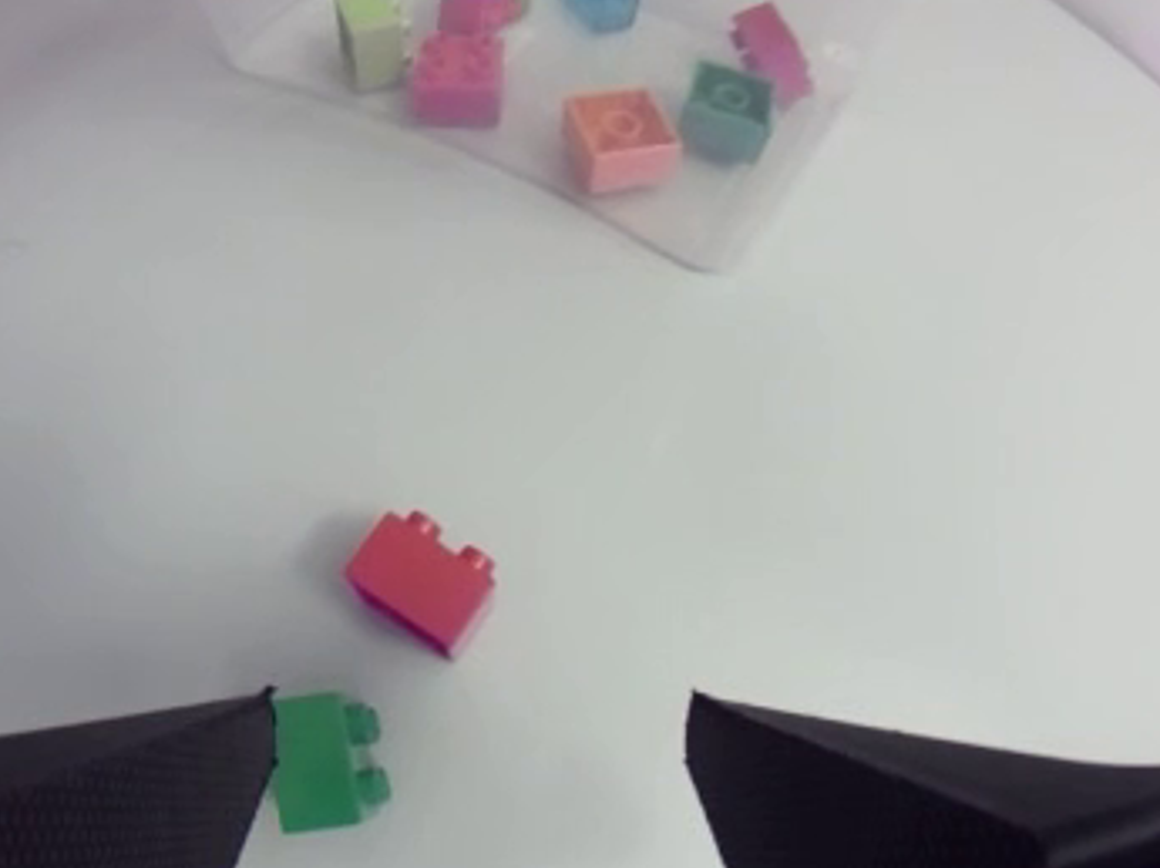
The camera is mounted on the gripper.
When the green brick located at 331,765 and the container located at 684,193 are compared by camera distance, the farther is the container.
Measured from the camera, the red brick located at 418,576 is 17.9 cm away.
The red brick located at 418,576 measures 2.2 cm across.
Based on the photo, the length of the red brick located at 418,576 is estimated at 3.3 cm.
